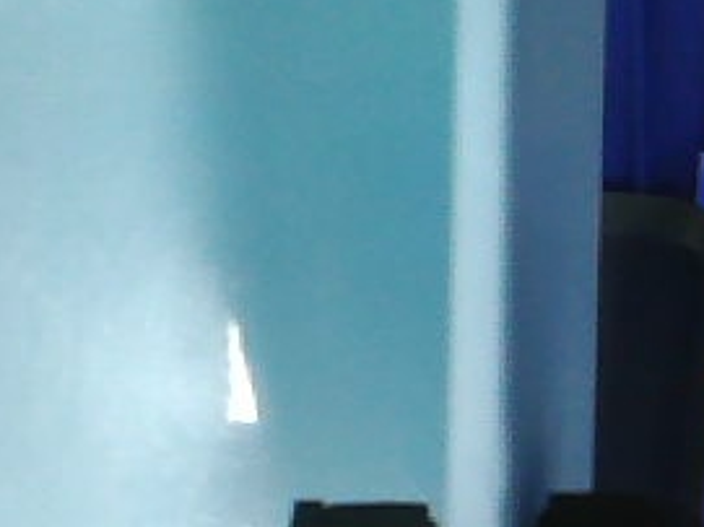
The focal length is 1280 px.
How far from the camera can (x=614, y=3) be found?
0.513m

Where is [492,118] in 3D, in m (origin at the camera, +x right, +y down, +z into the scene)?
(0.012, -0.013, 0.110)

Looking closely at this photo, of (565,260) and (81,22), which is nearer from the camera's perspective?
(565,260)

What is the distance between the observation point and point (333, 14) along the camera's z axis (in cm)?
22.5

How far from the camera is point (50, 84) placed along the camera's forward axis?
0.235 metres

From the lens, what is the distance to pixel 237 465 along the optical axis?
0.216 metres

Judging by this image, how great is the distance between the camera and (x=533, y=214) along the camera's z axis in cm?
12.2

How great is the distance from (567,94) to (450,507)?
0.069 metres

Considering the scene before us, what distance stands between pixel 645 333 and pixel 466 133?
0.416 metres

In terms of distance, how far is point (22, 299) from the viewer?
230 mm

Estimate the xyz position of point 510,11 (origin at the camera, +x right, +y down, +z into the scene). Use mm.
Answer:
(14, -23, 114)

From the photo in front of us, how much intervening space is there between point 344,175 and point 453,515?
0.420 feet

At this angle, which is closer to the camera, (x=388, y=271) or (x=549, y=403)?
(x=549, y=403)

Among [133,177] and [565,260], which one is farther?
[133,177]

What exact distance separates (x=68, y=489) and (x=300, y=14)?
9.0 cm

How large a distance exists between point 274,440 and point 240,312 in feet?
0.074

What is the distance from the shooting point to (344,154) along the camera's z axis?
22.3 cm

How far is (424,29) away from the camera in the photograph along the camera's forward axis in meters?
0.228

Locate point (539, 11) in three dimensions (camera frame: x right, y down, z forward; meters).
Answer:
(0.019, -0.026, 0.129)

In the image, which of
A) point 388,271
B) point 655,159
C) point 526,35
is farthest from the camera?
point 655,159

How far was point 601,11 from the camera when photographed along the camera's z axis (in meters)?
0.211

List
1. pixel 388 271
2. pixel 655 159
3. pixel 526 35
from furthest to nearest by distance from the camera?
pixel 655 159, pixel 388 271, pixel 526 35

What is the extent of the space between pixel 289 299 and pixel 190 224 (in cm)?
2.3
